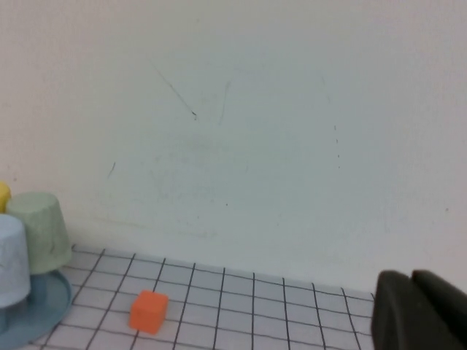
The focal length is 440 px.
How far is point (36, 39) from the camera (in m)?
0.553
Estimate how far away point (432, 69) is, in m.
0.536
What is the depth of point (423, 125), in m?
0.565
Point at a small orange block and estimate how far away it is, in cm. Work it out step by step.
Location: (149, 305)
Edge pixels: (143, 331), (153, 293)
Size in pixels = sqrt((153 - 143)**2 + (331 - 293)**2) = 39 px
Real size ~ 4.5 cm
Depth = focal length * real size / size in pixels = 440 * 4.5 / 39 = 50.8 cm
